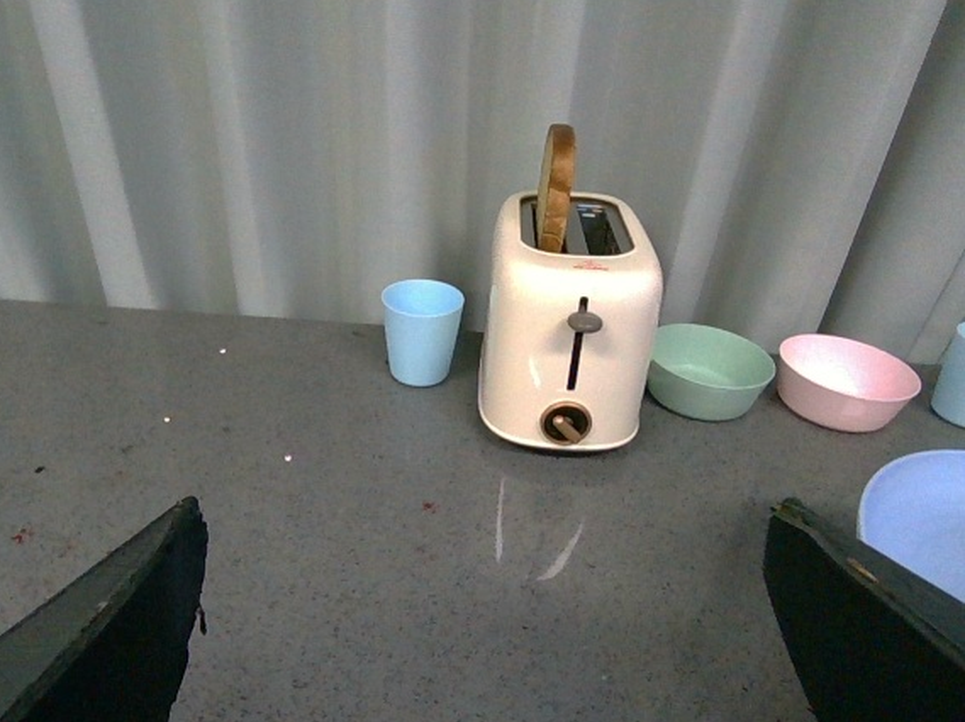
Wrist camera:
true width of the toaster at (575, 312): 125 mm.
